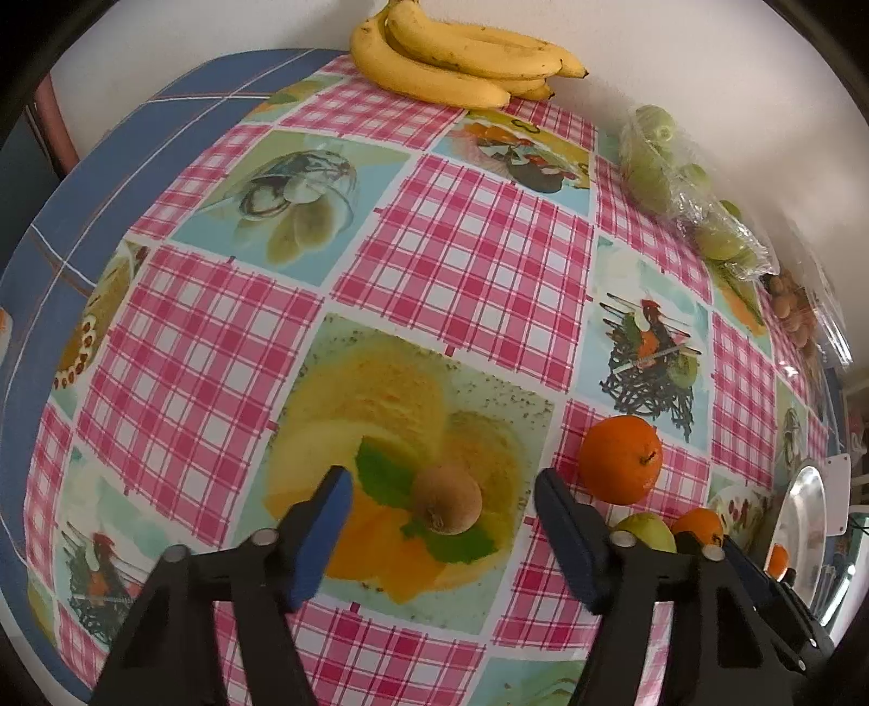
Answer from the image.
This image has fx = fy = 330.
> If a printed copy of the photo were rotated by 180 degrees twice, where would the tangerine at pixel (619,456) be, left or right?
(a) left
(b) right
(b)
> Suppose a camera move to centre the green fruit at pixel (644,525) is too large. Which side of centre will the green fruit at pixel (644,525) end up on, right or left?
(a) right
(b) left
(b)
